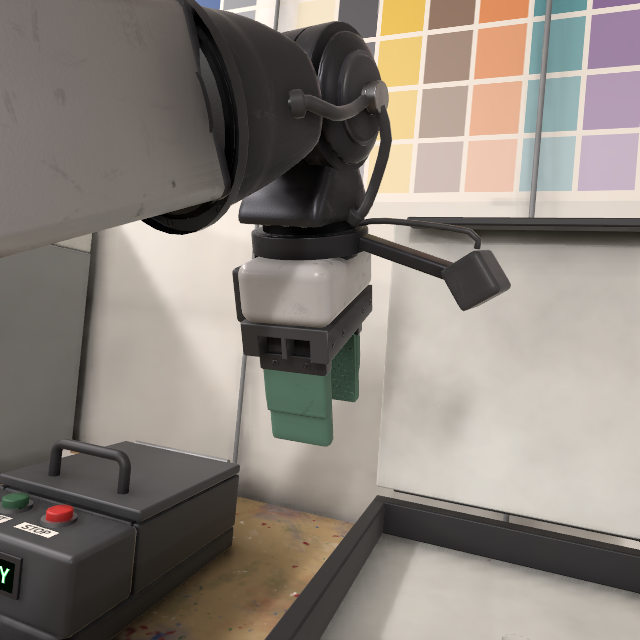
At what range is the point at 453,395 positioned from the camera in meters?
0.51

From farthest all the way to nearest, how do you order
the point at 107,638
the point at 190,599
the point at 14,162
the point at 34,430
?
1. the point at 34,430
2. the point at 190,599
3. the point at 107,638
4. the point at 14,162

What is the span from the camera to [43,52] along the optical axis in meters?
0.12

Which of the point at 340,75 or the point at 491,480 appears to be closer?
the point at 340,75

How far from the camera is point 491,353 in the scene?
49.8 centimetres

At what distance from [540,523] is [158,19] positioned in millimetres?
769

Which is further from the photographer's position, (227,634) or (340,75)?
(227,634)

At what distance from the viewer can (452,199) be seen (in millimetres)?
763

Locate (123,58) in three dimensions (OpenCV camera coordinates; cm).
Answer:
(-5.8, -7.8, 14.2)

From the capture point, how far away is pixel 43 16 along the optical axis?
124 mm

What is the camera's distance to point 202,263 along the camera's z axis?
3.010 ft

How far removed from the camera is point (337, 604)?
376 millimetres

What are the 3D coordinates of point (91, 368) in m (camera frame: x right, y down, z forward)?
(-0.475, 0.101, 0.998)

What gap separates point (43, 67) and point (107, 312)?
941 mm

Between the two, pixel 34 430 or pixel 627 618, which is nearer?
pixel 627 618

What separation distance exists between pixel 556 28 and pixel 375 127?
66.3cm

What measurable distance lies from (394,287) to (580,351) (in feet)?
0.64

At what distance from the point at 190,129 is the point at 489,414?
1.428 feet

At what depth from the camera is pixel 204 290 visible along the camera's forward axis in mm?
913

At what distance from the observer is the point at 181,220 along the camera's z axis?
8.24 inches

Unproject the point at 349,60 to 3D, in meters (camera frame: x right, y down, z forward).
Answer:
(0.014, -0.124, 0.229)

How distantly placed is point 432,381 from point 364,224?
0.30 m

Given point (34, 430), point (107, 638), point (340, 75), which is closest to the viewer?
point (340, 75)
